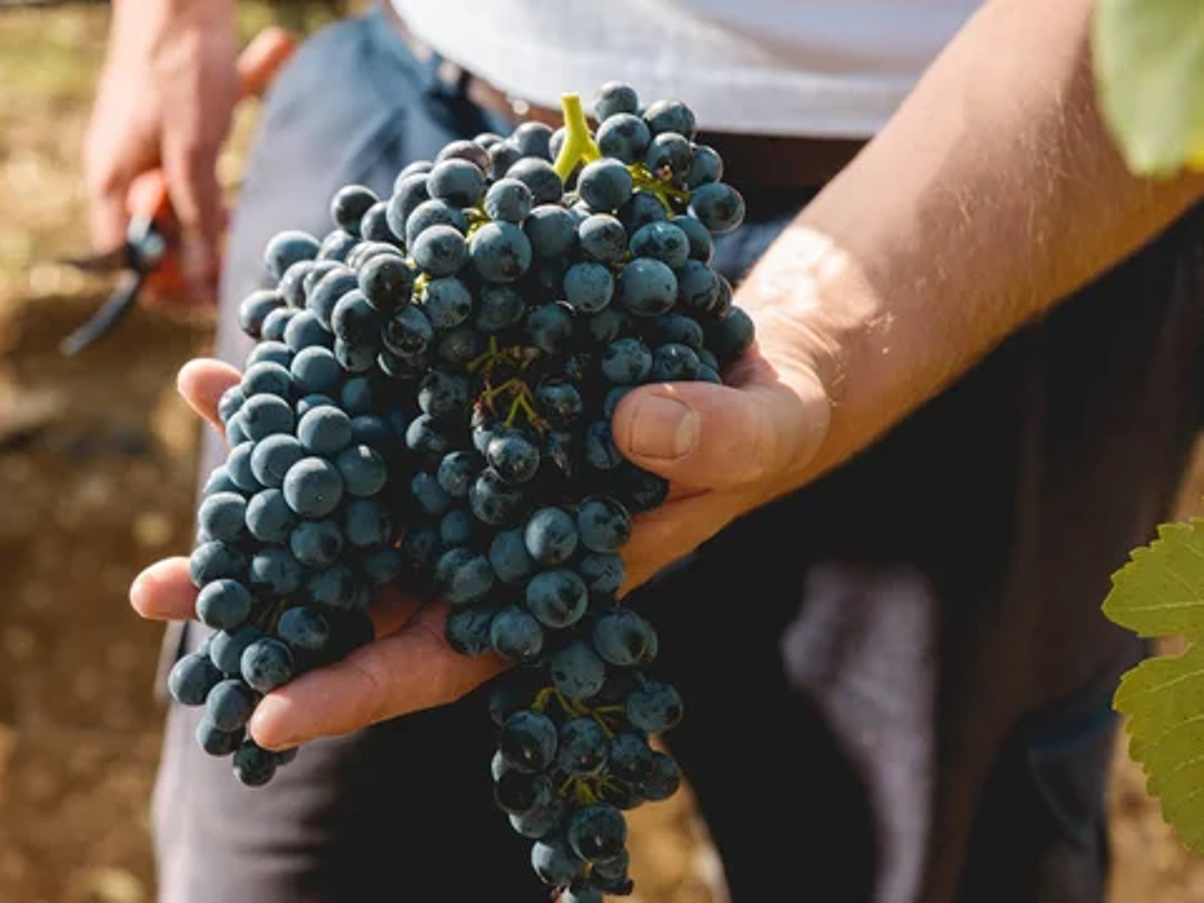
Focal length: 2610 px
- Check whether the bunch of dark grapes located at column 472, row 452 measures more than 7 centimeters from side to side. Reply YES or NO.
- YES.
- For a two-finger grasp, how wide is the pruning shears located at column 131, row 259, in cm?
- 5.0 centimeters or so.
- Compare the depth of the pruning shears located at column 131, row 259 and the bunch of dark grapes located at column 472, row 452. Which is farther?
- The pruning shears is further away.
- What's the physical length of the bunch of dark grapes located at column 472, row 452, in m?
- close to 0.218 meters
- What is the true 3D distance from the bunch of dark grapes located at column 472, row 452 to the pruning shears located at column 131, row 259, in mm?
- About 451 millimeters apart.
